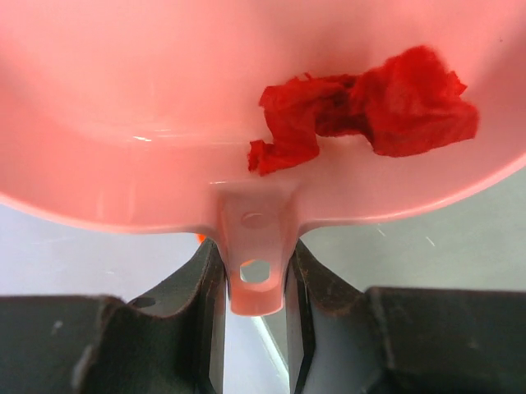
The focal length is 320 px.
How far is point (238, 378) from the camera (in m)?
0.541
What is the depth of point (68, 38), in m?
0.083
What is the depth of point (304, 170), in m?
0.105
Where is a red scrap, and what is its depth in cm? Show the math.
Position in the image: (404, 104)
Endpoints: (250, 142), (465, 87)
Size in the image = √((465 − 250)² + (142 − 87)²) = 222 px
Real size ≈ 6.3 cm
Depth = focal length × real size / size in the image = 320 × 6.3 / 222 = 9.1 cm
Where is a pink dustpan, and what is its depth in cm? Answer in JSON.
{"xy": [130, 119], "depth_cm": 10.1}
